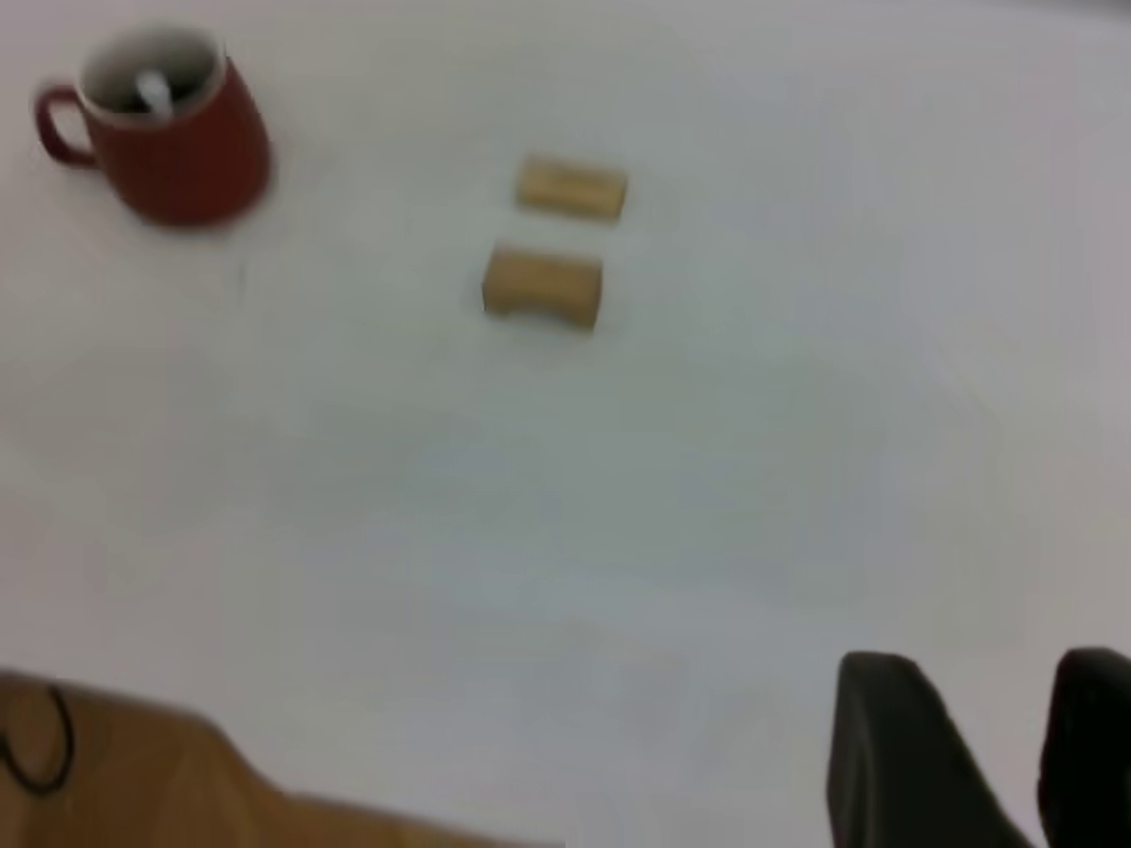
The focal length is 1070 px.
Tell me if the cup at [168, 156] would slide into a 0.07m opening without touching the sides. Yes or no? no
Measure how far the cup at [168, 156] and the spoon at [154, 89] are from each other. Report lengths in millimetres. 49mm
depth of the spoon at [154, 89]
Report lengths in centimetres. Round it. 60cm
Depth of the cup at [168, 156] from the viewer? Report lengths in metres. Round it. 0.58m
